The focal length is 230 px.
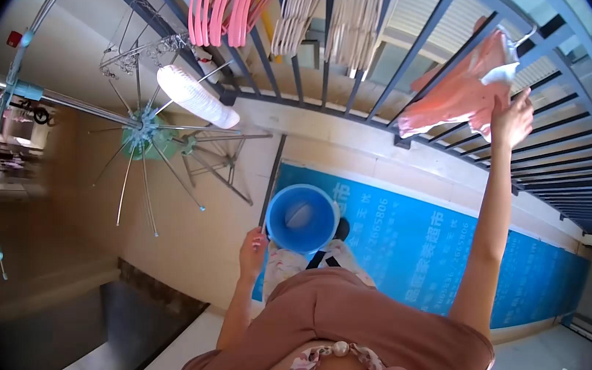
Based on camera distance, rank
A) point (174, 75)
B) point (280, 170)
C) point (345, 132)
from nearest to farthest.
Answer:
1. point (174, 75)
2. point (345, 132)
3. point (280, 170)

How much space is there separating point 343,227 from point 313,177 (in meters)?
0.348

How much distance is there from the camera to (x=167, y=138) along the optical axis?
27.68 inches

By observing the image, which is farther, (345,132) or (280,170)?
(280,170)

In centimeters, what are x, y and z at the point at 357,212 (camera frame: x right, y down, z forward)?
(36.2, 16.2, 130.0)

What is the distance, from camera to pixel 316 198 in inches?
51.15

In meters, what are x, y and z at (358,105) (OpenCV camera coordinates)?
(0.375, -0.477, 1.264)

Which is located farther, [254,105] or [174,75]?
[254,105]

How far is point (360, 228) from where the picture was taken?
1.297 meters

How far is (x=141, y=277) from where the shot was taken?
1329mm

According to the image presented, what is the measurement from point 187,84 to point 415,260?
1517 mm

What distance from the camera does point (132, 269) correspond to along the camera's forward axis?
133.4cm

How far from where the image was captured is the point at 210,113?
0.726 m

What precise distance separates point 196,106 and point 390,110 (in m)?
1.251

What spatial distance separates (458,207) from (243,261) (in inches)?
56.08

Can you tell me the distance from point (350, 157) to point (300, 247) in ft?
1.887

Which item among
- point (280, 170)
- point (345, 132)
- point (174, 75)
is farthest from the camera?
point (280, 170)

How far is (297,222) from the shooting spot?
123.9 cm

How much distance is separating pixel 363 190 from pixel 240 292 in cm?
102.7

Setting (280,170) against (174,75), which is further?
(280,170)

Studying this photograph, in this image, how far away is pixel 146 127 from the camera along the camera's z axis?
56.6cm

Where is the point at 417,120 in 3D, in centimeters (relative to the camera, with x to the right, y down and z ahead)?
(42.8, -23.2, 69.5)

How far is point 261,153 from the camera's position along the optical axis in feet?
4.458
